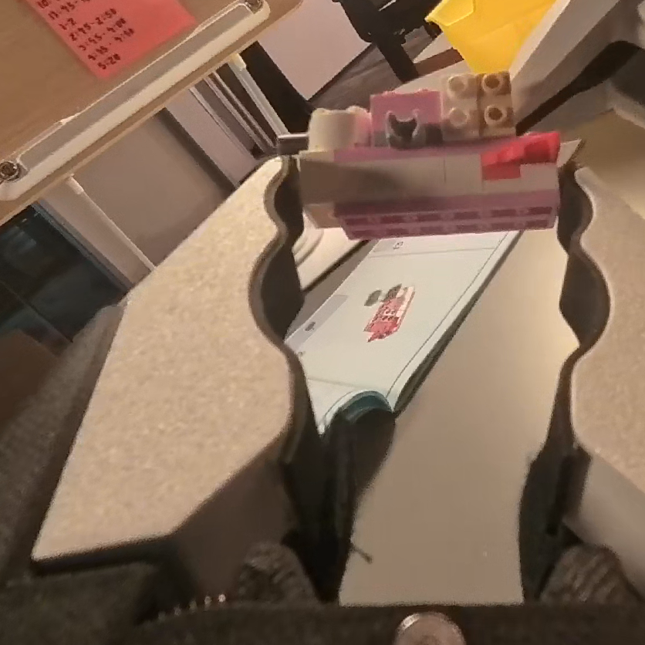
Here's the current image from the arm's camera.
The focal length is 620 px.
The camera is separated from the pink brick model near (433, 188) by 13 cm.
The camera is separated from the point at (167, 141) by 418 cm.
The camera is separated from the point at (163, 204) by 420 cm.
The camera is separated from the point at (616, 432) by 7 cm.
